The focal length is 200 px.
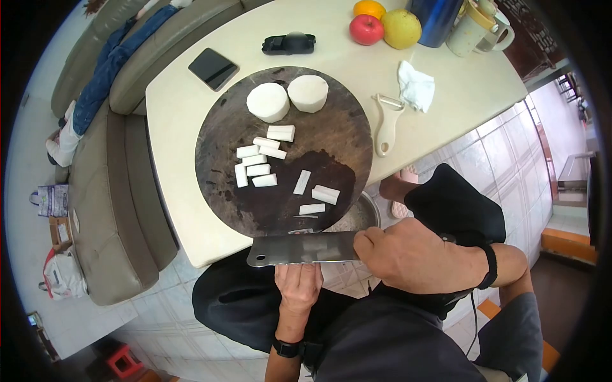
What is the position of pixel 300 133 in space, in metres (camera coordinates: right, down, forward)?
(-0.007, -0.108, 0.299)

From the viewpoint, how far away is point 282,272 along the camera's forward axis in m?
0.272

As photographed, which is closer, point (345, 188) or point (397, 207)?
point (345, 188)

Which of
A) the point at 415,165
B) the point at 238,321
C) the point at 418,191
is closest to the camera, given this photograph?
the point at 238,321

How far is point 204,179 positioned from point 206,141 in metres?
0.071

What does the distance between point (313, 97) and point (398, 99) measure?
0.594 ft

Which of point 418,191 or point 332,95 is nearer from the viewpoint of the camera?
point 332,95

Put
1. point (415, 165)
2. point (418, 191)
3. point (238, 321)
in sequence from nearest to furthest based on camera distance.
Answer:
point (238, 321), point (418, 191), point (415, 165)

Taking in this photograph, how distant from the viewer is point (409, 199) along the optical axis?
461 millimetres

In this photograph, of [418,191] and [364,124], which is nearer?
[364,124]

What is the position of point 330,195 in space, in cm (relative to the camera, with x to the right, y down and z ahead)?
(3.8, -0.8, 29.0)

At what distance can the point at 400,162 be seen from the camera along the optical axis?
1.038 ft

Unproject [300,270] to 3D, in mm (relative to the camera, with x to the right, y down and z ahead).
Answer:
(-5, 96, 264)

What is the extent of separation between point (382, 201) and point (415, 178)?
0.574 ft

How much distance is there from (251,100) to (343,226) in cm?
61.9

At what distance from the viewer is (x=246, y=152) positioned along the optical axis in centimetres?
29.7

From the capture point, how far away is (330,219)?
0.293 metres

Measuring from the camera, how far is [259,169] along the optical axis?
0.297 m

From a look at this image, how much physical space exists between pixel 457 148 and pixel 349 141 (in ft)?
2.638

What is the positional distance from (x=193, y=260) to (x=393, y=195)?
57.9 centimetres

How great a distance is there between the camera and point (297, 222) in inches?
11.82

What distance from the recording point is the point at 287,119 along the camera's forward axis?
11.81 inches

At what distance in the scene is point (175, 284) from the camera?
91.7 cm
